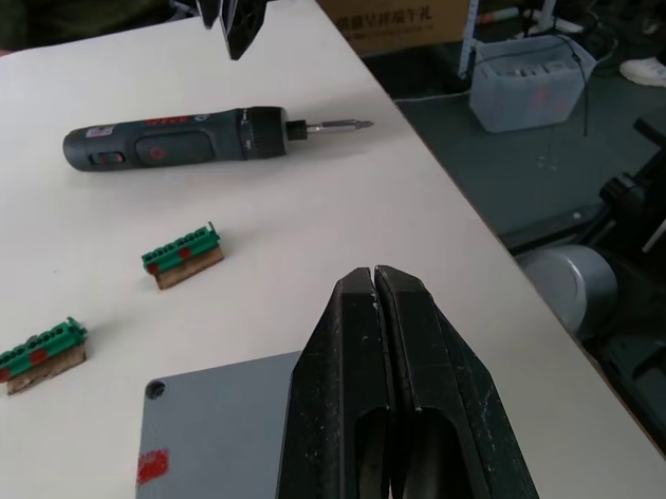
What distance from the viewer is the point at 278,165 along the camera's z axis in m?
0.329

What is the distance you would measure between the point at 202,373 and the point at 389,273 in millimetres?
116

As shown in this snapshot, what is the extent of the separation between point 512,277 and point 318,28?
36.4cm

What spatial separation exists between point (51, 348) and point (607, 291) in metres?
0.428

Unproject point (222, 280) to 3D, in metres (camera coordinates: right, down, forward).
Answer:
(-0.070, 0.020, 0.267)

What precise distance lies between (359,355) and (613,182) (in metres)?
0.585

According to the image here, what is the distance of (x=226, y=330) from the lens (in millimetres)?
246

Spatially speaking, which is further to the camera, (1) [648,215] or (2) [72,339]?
(1) [648,215]

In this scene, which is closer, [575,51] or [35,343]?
[35,343]

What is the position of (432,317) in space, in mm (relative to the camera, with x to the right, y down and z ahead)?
(17, 12, 72)

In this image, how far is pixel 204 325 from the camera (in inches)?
9.80

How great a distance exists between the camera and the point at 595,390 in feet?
0.676

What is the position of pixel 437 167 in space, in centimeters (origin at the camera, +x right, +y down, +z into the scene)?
(7.9, -6.2, 31.7)

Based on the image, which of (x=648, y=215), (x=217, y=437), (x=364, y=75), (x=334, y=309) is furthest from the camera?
(x=648, y=215)

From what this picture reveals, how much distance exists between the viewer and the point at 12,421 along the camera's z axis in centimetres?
22.2

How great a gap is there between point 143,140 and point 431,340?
1.019ft

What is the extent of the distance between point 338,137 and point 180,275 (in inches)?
6.62

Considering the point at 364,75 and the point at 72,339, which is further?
the point at 364,75

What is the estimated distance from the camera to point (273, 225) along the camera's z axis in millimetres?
292

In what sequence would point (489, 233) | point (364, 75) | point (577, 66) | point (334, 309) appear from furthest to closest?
point (577, 66), point (364, 75), point (489, 233), point (334, 309)

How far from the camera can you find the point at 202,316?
0.829 ft

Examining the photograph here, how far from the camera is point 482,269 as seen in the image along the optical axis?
0.846 ft

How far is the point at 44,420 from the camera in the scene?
0.727ft
